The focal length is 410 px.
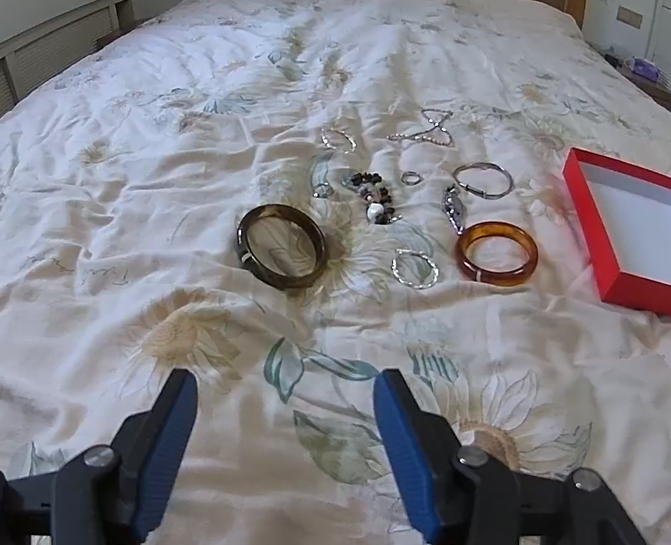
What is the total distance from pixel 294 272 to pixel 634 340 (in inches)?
11.78

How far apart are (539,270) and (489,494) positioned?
1.031 feet

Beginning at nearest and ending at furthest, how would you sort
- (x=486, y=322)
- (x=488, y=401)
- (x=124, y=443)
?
(x=124, y=443), (x=488, y=401), (x=486, y=322)

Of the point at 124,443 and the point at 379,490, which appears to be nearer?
the point at 124,443

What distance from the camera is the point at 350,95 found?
0.511 m

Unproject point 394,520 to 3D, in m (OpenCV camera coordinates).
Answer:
(0.035, 0.131, 0.188)

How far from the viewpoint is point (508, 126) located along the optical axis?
505mm

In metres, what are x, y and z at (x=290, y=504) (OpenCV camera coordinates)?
(-0.019, 0.114, 0.177)

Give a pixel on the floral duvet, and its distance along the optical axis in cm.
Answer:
[38,234], 32.6 cm

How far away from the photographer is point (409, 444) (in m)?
0.087

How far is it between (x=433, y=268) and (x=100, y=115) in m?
0.554

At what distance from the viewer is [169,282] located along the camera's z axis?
27.9 cm

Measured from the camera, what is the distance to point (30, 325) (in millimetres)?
250

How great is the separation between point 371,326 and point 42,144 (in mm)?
540

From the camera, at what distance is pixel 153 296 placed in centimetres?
26.0

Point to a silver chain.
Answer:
(425, 129)

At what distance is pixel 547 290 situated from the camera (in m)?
0.321

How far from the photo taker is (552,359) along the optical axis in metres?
0.263

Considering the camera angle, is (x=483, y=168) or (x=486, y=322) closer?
(x=486, y=322)
